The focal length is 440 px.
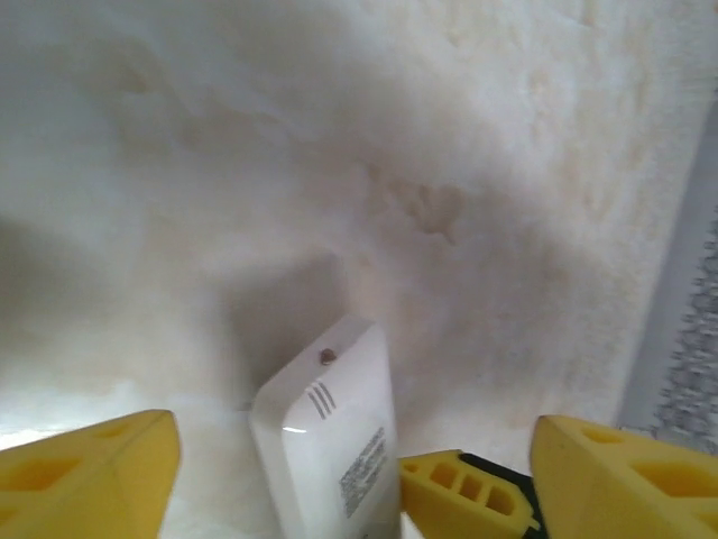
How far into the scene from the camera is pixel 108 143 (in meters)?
0.110

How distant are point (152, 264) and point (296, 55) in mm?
81

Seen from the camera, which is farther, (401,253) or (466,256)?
(466,256)

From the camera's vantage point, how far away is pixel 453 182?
0.221 m

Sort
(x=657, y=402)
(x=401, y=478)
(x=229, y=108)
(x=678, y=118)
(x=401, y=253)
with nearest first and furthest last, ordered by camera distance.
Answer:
(x=229, y=108) < (x=401, y=478) < (x=401, y=253) < (x=678, y=118) < (x=657, y=402)

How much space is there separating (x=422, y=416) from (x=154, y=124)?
7.86 inches

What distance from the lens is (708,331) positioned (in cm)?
65.3

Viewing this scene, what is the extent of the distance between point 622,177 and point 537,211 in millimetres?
185

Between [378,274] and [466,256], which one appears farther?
[466,256]

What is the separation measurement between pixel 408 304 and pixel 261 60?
12.7 centimetres

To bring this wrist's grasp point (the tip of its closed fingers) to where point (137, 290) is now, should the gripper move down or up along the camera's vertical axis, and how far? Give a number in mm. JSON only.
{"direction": "up", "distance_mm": 29}

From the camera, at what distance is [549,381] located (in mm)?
391

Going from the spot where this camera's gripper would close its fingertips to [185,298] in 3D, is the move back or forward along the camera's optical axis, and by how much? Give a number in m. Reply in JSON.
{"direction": "forward", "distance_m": 0.040}

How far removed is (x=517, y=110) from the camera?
9.91 inches

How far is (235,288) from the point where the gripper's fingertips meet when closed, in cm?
7.1

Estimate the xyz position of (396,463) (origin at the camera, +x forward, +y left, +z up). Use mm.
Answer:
(170, -17, -73)

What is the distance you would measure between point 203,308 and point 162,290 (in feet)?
0.049

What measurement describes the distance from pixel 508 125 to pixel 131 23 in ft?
0.660

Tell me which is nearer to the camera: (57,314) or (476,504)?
(57,314)

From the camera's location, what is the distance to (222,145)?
132 millimetres

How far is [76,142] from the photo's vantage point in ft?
0.346

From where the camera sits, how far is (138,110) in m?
0.114

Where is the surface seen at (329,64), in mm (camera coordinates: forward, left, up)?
(153, 8, 73)

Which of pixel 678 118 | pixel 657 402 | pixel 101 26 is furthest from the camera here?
pixel 657 402

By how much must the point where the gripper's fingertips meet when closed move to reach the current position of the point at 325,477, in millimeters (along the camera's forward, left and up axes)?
(36, 8, -26)

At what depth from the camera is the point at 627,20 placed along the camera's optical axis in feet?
1.132

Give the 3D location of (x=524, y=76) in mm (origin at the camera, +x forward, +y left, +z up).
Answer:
(249, -98, 111)
